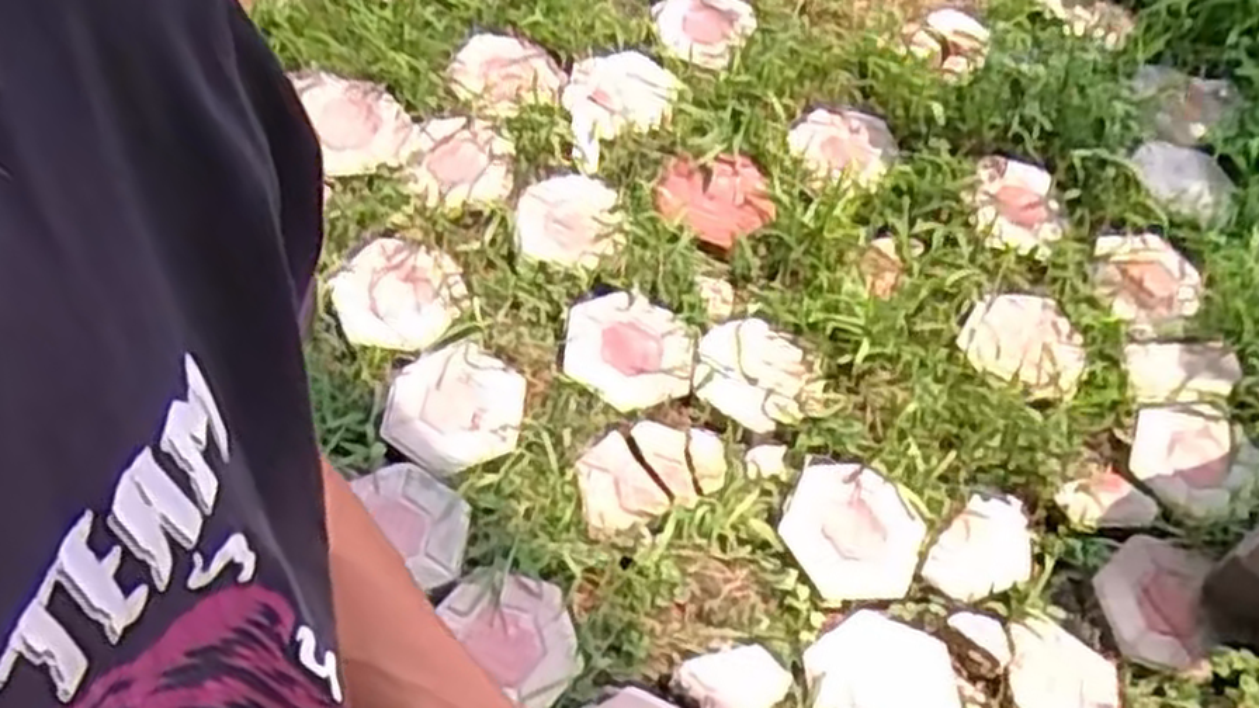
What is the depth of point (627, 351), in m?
1.698
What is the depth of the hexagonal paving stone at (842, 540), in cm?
159.4
